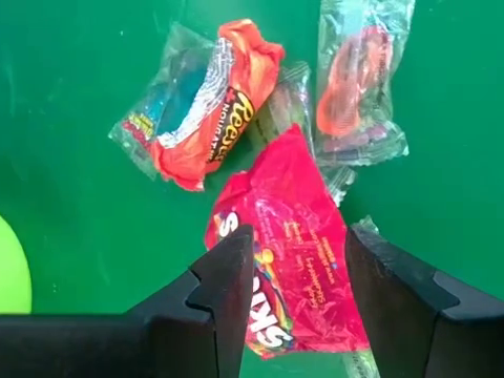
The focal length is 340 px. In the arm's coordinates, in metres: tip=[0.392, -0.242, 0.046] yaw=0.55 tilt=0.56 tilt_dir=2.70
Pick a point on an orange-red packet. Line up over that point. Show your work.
Orange-red packet: at (216, 105)
Where the gripper would land: (324, 242)
Error right in the image ≈ -0.044 m
Error up in the image ≈ 0.058 m
Image right, in the arm's axes = (cos(yaw), sin(yaw)) = (cos(0.55), sin(0.55)) = (0.853, 0.523)
Image up, in the arm's axes = (-sin(yaw), cos(yaw)) = (-0.523, 0.853)
Move = error right * image right + error up * image up = -0.044 * (0.853, 0.523) + 0.058 * (-0.523, 0.853) = (-0.068, 0.026) m
Target = tip + move = (0.392, -0.242) + (-0.068, 0.026) = (0.324, -0.216) m
Distance to move = sqrt((-0.068)^2 + 0.026^2) = 0.073 m
Lined up already (within 0.02 m)? 0.073 >= 0.02, so no
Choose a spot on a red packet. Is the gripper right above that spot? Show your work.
Red packet: at (289, 252)
Where the gripper would land: (324, 242)
Error right in the image ≈ -0.013 m
Error up in the image ≈ -0.005 m
Image right, in the arm's axes = (cos(yaw), sin(yaw)) = (cos(0.55), sin(0.55)) = (0.853, 0.523)
Image up, in the arm's axes = (-sin(yaw), cos(yaw)) = (-0.523, 0.853)
Move = error right * image right + error up * image up = -0.013 * (0.853, 0.523) + (-0.005) * (-0.523, 0.853) = (-0.008, -0.011) m
Target = tip + move = (0.392, -0.242) + (-0.008, -0.011) = (0.384, -0.253) m
Distance to move = sqrt((-0.008)^2 + (-0.011)^2) = 0.014 m
Lined up (within 0.02 m)? 0.014 < 0.02, so yes
